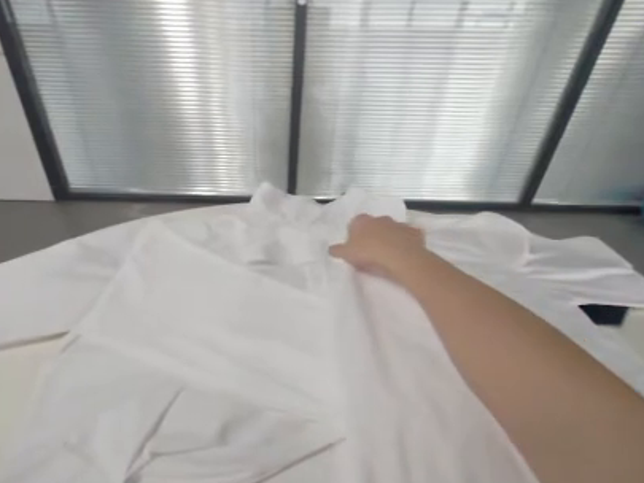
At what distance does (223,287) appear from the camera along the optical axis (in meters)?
0.519

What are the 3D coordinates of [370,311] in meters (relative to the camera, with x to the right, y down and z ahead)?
(0.043, 0.084, 0.460)

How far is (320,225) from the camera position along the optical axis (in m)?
0.673

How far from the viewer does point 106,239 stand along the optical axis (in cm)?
60.2

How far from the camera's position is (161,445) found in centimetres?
34.2

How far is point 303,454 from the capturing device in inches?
13.53

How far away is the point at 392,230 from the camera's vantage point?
0.517 m

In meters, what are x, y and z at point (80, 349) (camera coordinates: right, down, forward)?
(-0.217, 0.129, 0.429)

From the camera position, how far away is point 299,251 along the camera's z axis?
0.606m

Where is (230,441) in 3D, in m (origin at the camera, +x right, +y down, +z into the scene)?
(-0.065, 0.191, 0.350)

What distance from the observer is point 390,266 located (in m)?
0.477

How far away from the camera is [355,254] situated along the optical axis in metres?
0.532
